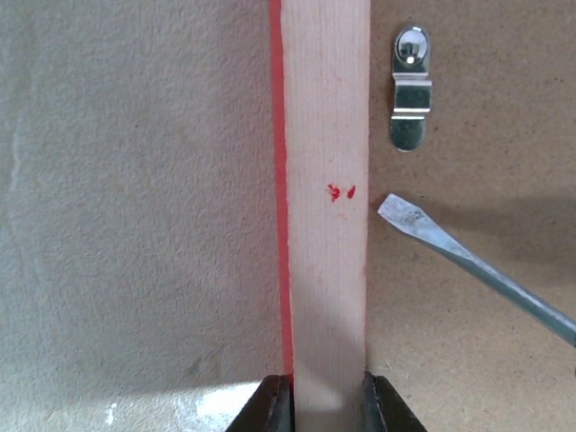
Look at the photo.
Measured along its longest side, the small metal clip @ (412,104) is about 0.9 in.
